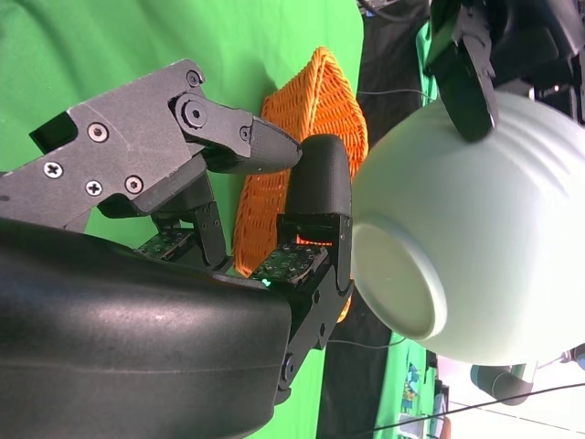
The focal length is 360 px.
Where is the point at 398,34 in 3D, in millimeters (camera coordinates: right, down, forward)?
(314, -571, 1093)

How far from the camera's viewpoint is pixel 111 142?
8.5cm

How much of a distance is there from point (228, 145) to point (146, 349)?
6.9cm

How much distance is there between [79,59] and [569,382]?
1.935m

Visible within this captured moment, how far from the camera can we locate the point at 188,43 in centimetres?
31.0

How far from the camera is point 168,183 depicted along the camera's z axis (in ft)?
0.331

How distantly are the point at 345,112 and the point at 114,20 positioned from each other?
12.20 inches

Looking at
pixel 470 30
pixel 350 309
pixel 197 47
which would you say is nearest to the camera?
pixel 470 30

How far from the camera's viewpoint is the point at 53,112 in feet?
0.686

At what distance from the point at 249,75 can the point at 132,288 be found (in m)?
0.369

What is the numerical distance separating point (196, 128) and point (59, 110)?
0.161 meters

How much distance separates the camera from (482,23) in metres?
0.210

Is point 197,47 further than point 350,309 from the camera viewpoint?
No

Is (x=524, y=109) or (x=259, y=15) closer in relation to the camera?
(x=524, y=109)

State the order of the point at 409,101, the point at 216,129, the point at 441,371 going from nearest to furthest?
the point at 216,129, the point at 409,101, the point at 441,371

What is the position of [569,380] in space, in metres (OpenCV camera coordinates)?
(1.128, 0.673, 1.457)

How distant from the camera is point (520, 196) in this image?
0.183 metres

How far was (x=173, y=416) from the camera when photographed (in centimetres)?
7.2

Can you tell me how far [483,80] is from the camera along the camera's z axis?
0.192 meters

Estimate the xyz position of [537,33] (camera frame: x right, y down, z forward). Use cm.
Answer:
(14.7, -11.4, 21.7)

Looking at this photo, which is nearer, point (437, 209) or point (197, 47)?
point (437, 209)

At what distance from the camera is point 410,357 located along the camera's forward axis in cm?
91.7

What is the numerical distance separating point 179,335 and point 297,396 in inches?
18.99
